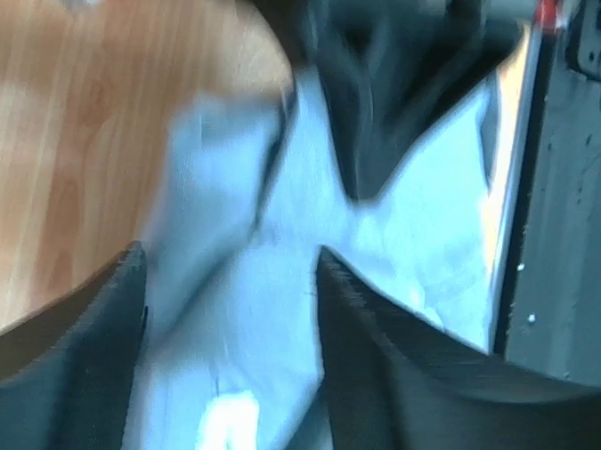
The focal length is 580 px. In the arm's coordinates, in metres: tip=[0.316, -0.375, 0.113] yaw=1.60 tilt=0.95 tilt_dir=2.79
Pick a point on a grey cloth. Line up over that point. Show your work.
Grey cloth: pixel (254, 206)
Going straight down, the gripper lands at: (119, 229)
Offset right in the picture ≈ 0.063 m
Offset up in the picture ≈ 0.008 m
Picture right, in the arm's axes = (cos(yaw), sin(yaw)) = (cos(1.60), sin(1.60)) = (-0.029, 1.000)
Picture up, in the arm's axes = (-sin(yaw), cos(yaw)) = (-1.000, -0.029)
Move = offset right × picture right + offset up × picture up = 0.063 × (-0.029, 1.000) + 0.008 × (-1.000, -0.029) = (-0.010, 0.063) m
Goal = tip + move = (0.316, -0.375) + (-0.010, 0.063) = (0.306, -0.312) m
Distance to move = √((-0.010)² + 0.063²) = 0.064 m
Lined up to begin with (within 0.02 m)? 0.064 ≥ 0.02, so no
